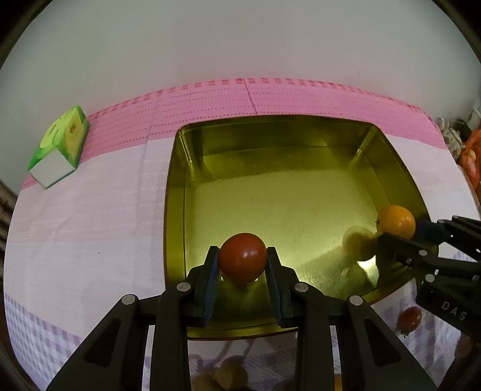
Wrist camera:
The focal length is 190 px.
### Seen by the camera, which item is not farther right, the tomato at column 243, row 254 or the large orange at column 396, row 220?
The tomato.

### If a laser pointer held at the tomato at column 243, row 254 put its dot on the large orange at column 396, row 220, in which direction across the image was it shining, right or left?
Right.

